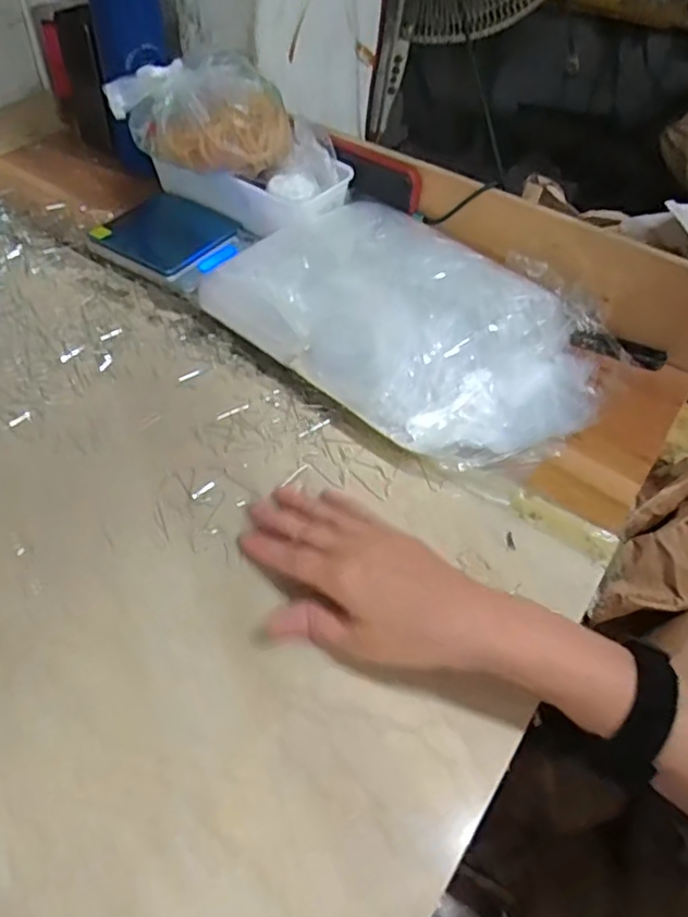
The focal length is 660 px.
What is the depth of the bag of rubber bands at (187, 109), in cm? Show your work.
Edges: (113, 114), (288, 114)
Real size ~ 15.4 cm
Size in the image = 288 - 113 = 175 px
Distance from the camera = focal length * real size / size in the image = 660 * 15.4 / 175 = 58.1 cm
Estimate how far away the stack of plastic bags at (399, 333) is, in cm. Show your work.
Edges: (248, 248), (583, 426)
Real size ~ 30.8 cm
Size in the image = sqrt((583 - 248)**2 + (426 - 248)**2) = 379 px
Distance from the camera = focal length * real size / size in the image = 660 * 30.8 / 379 = 53.6 cm
